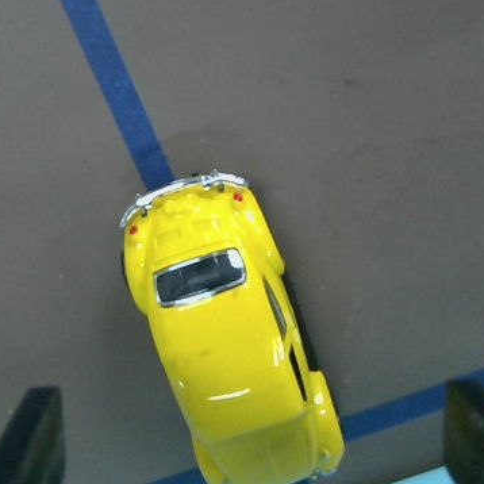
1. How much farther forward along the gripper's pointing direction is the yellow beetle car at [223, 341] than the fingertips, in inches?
0.6 inches
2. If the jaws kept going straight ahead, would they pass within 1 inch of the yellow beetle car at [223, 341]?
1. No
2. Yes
2.
